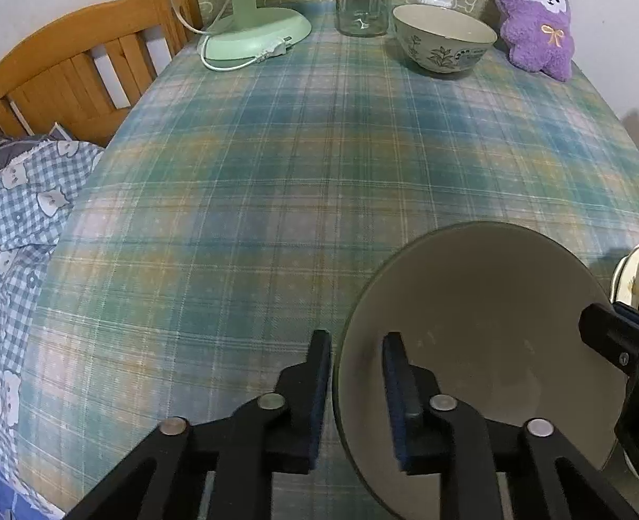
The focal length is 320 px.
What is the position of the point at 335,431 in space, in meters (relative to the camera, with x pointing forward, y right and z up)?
(0.169, 0.007, -0.099)

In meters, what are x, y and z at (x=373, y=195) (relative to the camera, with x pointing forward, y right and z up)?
(0.243, 0.042, 0.050)

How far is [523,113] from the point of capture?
0.978 ft

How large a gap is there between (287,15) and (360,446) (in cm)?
53.8

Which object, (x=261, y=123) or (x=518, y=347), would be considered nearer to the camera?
(x=518, y=347)

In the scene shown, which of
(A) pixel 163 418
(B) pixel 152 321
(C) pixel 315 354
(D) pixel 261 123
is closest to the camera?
(C) pixel 315 354

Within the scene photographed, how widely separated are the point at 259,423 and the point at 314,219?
0.18m

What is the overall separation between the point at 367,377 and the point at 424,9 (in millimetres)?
430

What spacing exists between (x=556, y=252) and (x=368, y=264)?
4.88 inches

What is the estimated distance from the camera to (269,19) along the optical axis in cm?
38.5

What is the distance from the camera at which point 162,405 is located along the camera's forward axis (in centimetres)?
17.7

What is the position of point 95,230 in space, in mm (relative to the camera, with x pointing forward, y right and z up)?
(243, -205, 26)

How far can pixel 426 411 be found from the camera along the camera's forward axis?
71mm

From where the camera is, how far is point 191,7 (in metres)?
0.42

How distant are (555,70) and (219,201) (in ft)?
1.67

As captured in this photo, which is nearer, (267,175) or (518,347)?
(518,347)

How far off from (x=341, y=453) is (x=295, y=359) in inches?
2.50

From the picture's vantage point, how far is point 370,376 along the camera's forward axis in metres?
0.11

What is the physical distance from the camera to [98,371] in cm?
18.6

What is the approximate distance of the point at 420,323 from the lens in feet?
0.44

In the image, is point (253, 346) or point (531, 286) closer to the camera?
point (531, 286)

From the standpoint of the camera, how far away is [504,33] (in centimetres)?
34.1

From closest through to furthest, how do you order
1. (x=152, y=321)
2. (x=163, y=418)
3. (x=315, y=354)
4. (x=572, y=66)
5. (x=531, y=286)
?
(x=315, y=354), (x=531, y=286), (x=163, y=418), (x=152, y=321), (x=572, y=66)
